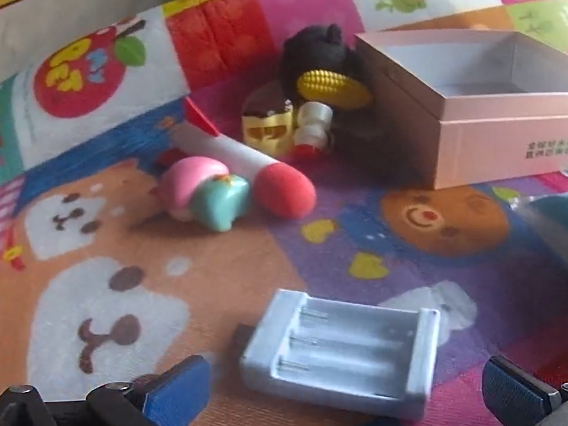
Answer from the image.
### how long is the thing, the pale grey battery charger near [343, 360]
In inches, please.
My estimate is 3 in.

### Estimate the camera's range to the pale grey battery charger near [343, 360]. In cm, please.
Looks like 18 cm.

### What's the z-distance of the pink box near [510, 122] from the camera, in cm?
Its depth is about 28 cm.

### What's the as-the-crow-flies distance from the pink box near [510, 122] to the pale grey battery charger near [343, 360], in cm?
21 cm

